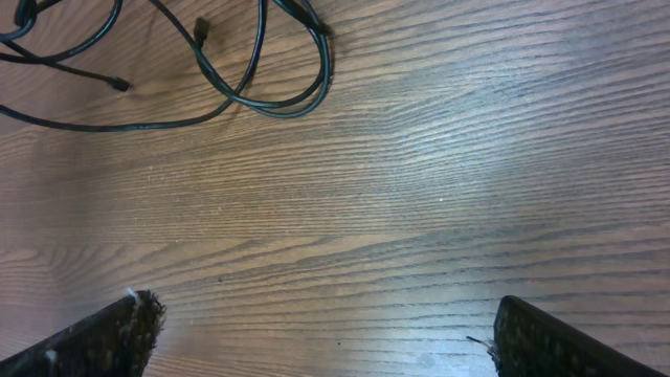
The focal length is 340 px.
Q: how much up/down does the arm need to go, in the tool frame, to face the small plug at (x=201, y=30) straight on
A: 7.2 centimeters up
Q: Find the left/right offset of the small plug at (x=201, y=30) relative to the tips of the gripper.
A: 12.0 centimeters to the left
Q: if the hand moves 20 centimeters straight ahead, does it still fall short of the small plug at (x=201, y=30)
True or false?
A: True
